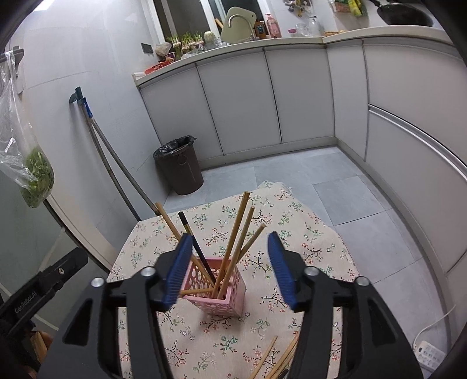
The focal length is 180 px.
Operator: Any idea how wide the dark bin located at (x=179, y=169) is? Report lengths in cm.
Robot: around 23.6 cm
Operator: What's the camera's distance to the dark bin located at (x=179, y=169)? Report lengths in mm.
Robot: around 999 mm
